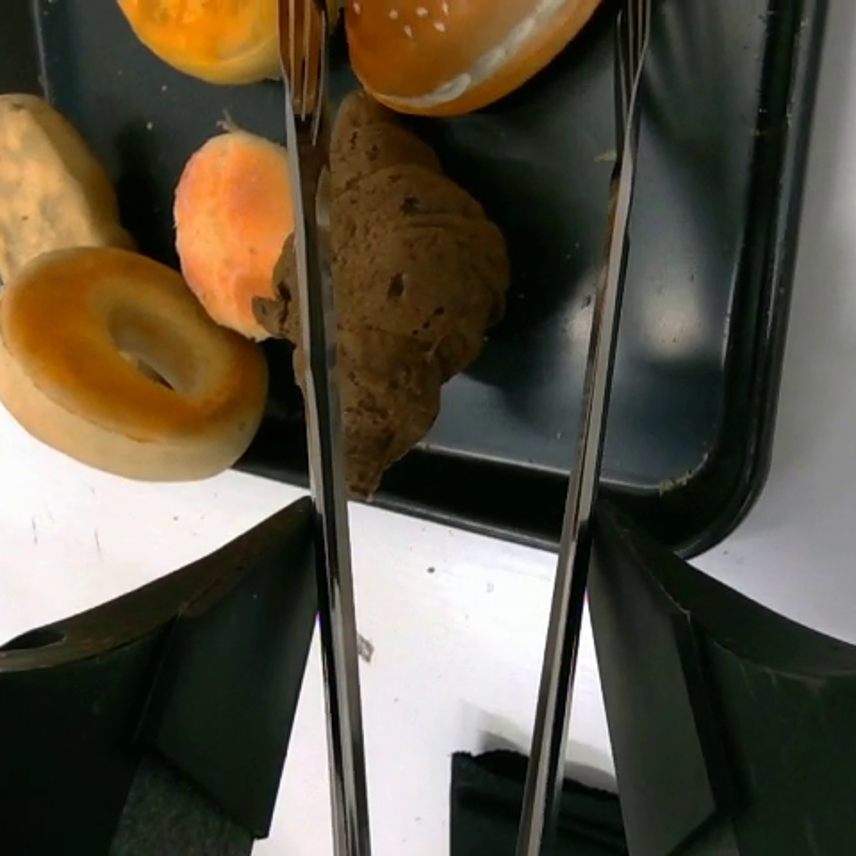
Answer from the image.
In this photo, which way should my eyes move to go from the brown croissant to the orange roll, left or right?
left
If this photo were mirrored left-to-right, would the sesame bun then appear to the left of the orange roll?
yes
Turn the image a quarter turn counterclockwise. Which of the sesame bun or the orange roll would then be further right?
the orange roll
